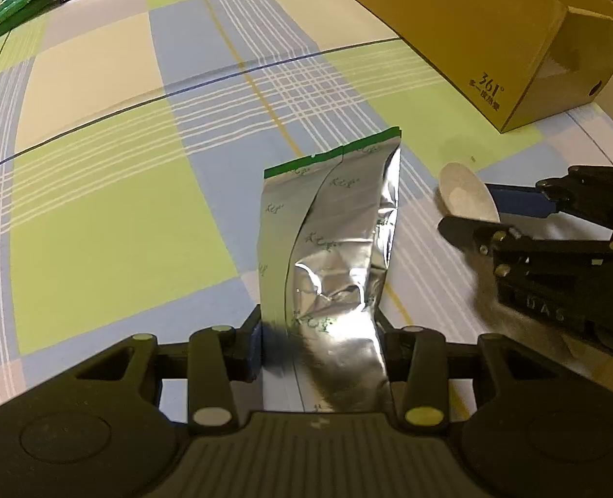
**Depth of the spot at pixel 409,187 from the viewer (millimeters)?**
220 mm

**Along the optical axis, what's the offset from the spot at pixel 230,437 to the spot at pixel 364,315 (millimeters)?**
50 mm

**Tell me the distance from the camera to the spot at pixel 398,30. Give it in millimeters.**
314 mm

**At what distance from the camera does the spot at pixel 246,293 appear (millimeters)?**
180 mm

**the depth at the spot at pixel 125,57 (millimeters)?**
272 mm

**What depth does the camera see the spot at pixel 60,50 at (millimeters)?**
278 mm

